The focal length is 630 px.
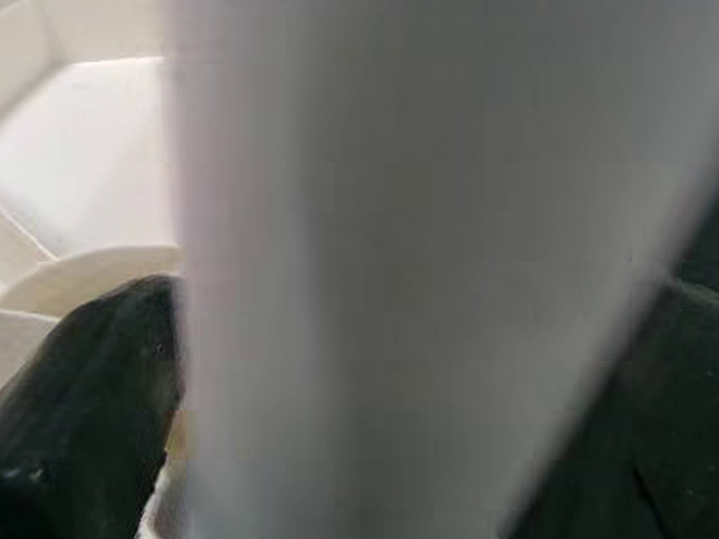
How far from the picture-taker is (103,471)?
6.4cm

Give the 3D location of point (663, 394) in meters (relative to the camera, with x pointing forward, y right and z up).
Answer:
(0.074, 0.035, -0.014)

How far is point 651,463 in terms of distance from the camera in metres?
0.074

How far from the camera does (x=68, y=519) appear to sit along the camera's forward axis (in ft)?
0.194

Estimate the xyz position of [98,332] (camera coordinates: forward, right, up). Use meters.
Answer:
(0.069, -0.029, -0.007)

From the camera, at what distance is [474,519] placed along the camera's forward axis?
0.241 ft

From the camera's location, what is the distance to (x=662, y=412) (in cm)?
7.4

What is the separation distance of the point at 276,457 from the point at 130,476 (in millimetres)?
16

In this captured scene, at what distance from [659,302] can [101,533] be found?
0.220ft

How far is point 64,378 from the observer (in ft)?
0.209

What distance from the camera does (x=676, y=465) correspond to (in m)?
0.072

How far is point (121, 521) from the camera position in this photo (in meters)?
0.067

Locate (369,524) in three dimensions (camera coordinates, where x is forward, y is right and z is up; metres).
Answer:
(0.066, 0.001, -0.026)

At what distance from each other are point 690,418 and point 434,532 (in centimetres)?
3.0

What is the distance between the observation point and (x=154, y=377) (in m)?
0.072

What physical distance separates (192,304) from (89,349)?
14mm
